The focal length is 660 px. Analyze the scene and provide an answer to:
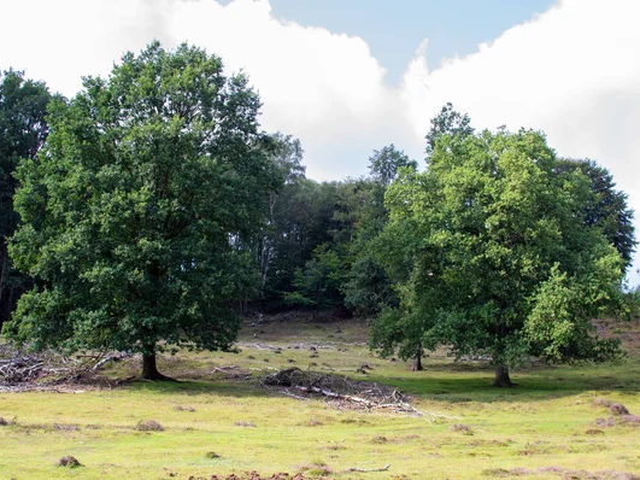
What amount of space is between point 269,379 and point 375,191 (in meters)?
47.5

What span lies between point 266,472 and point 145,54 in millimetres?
29515

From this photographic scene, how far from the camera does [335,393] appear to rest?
100 feet

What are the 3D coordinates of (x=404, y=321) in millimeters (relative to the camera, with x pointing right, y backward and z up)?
(4884, -37986, -4708)

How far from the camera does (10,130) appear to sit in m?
59.5

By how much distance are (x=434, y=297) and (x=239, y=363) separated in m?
14.0

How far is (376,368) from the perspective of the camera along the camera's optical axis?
4764 centimetres

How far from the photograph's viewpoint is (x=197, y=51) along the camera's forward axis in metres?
37.6

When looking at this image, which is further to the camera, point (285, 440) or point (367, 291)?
point (367, 291)

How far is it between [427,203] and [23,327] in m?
22.7

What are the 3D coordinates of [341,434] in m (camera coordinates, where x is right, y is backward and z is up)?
(0.69, -20.83, -6.17)

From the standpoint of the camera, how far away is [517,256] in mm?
35314

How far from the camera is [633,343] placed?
6741 centimetres

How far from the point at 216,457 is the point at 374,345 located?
24470 mm

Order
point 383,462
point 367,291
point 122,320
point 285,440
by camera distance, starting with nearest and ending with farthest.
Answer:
point 383,462, point 285,440, point 122,320, point 367,291

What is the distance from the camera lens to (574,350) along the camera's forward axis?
35.6 m

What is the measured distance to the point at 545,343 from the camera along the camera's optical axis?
34.5 meters

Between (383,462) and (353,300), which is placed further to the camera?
(353,300)

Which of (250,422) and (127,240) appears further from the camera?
(127,240)

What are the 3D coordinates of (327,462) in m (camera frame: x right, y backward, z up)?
(0.17, -15.60, -5.28)

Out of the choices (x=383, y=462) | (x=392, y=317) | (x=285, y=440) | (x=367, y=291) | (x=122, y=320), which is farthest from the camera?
(x=367, y=291)

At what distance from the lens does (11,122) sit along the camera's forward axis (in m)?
60.7

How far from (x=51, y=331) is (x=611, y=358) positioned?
29629 mm
